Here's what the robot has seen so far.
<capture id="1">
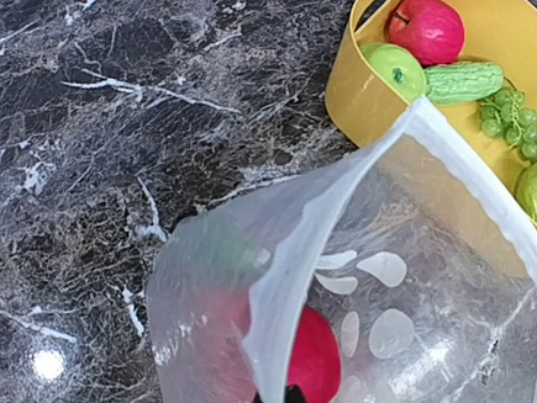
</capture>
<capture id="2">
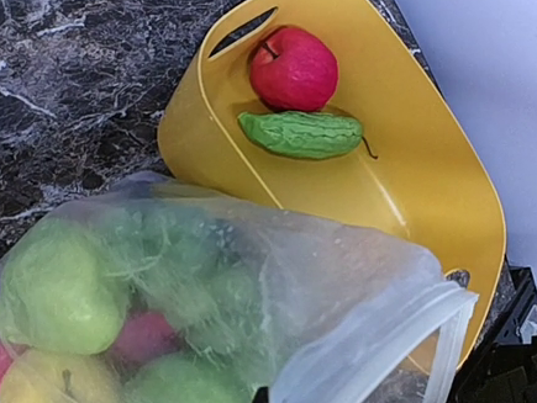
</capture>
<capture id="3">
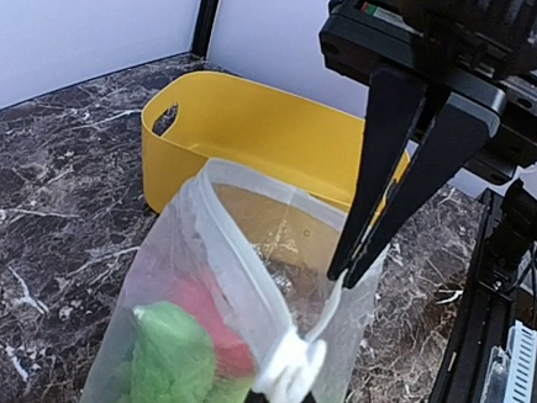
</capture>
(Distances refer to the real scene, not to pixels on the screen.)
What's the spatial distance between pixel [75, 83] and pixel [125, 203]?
Straight line: 368 millimetres.

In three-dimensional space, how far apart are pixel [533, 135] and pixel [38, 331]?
That's roughly 394 millimetres.

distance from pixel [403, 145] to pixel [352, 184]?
Roughly 474 millimetres in a straight line.

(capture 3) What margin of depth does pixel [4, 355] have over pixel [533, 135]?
I'd say 152 millimetres.

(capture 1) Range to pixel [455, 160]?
Approximately 132 millimetres.

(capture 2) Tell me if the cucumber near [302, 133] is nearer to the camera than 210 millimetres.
Nope.

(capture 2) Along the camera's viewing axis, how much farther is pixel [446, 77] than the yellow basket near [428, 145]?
My estimate is 244 millimetres.

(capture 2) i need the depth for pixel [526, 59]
524 millimetres or so.

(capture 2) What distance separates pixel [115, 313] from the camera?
It's roughly 192 millimetres from the lens.

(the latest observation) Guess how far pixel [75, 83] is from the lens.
Looks like 715 millimetres.

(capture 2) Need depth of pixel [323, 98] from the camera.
It's roughly 361 millimetres from the lens.

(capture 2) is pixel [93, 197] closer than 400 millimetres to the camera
Yep.

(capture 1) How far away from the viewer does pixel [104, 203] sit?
Around 333 millimetres.

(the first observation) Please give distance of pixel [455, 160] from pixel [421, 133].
About 16 millimetres, straight-line.

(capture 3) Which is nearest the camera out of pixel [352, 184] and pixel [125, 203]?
Pixel [125, 203] is nearer.

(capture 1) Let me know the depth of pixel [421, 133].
Roughly 129 millimetres.

